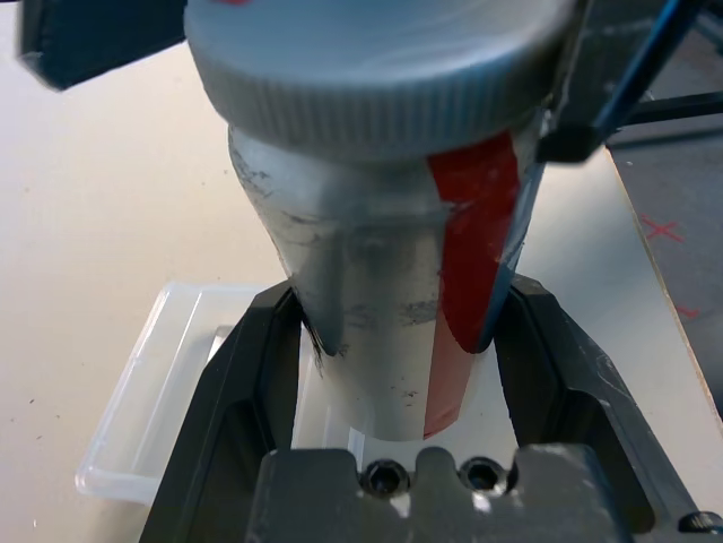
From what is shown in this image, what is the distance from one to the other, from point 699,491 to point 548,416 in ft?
0.400

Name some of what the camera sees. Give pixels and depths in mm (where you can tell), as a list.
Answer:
- box (146, 396)
- bottle (395, 307): 89 mm

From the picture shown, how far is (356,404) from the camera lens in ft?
0.431

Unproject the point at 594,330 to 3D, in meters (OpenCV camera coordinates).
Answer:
(0.108, 0.026, 0.207)

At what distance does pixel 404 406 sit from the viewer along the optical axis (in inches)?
4.94

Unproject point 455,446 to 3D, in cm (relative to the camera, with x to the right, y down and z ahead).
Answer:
(4.0, 7.2, 18.8)

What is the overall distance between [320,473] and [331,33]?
63 millimetres

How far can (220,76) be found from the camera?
62mm

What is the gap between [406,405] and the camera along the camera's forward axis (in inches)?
4.92

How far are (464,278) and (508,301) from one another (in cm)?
3.4

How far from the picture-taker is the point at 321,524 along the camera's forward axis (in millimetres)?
60

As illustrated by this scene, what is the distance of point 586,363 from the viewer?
90mm

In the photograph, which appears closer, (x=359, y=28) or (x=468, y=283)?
(x=359, y=28)

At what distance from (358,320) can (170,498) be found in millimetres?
47

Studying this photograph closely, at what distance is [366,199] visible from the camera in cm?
6.9

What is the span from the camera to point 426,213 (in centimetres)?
6.9

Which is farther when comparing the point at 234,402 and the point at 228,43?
the point at 234,402
